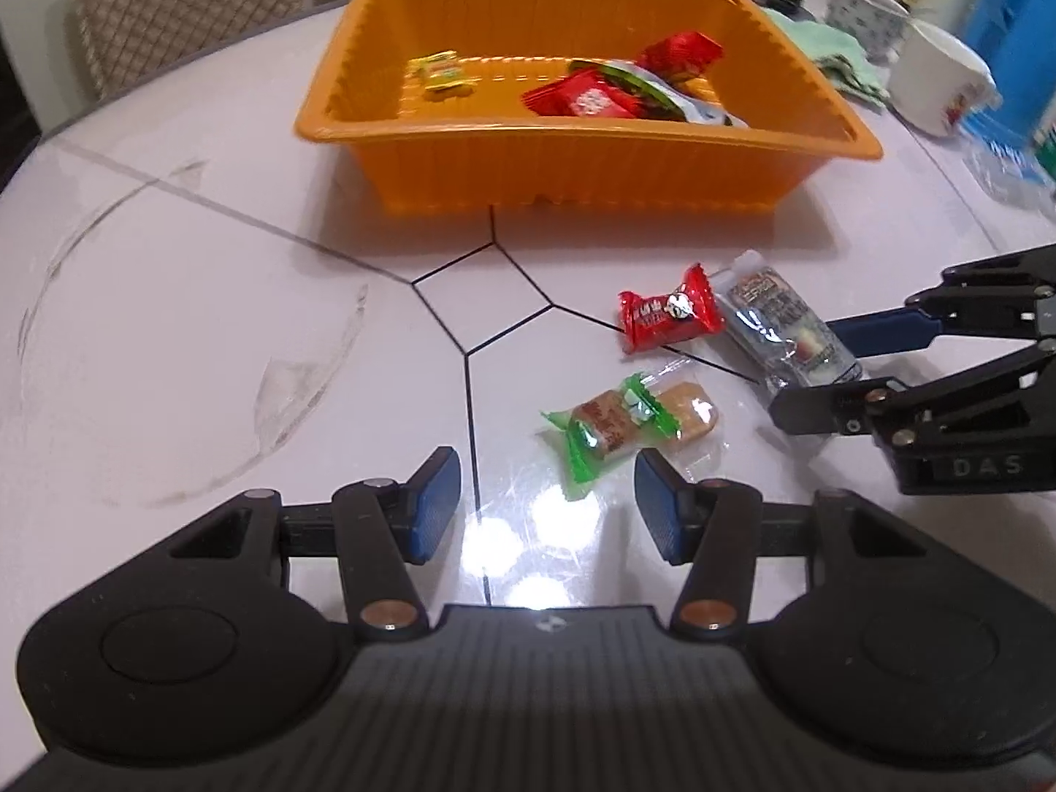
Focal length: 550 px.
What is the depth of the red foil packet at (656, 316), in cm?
22.6
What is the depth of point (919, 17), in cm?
45.0
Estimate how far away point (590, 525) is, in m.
0.184
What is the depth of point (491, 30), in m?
0.342
